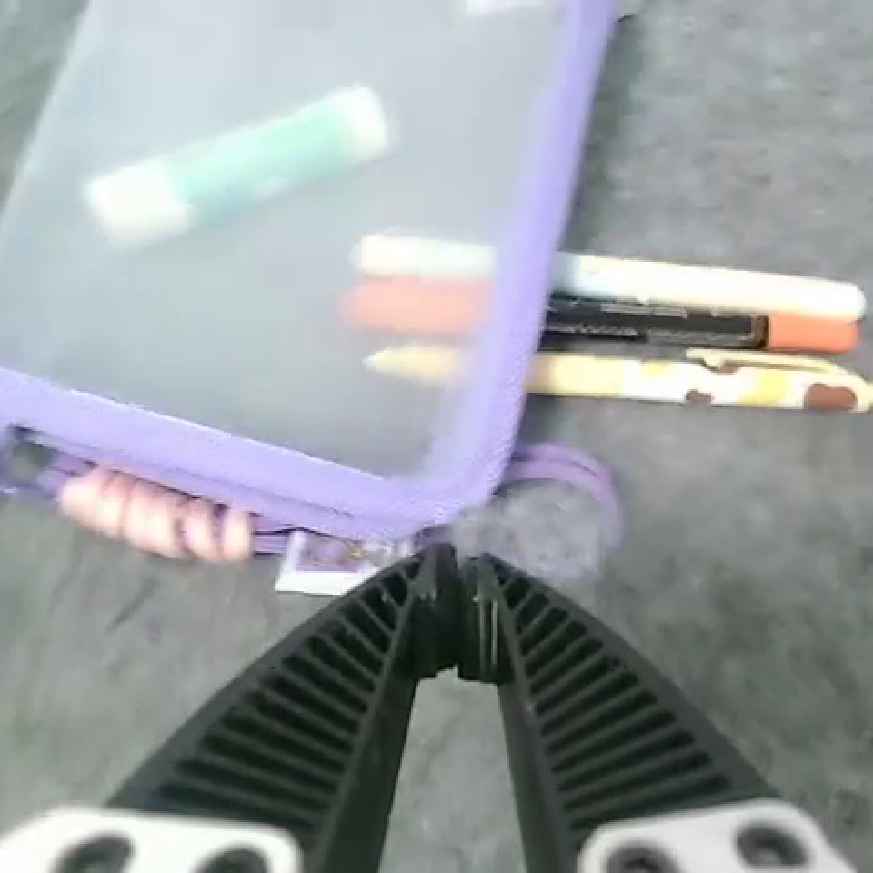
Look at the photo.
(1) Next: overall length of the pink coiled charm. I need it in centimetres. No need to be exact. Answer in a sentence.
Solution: The actual length of the pink coiled charm is close to 5 centimetres.
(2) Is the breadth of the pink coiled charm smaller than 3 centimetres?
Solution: yep
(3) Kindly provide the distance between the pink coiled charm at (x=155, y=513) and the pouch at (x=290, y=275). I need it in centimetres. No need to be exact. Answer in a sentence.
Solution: Between the pink coiled charm and the pouch, the distance is 8 centimetres.
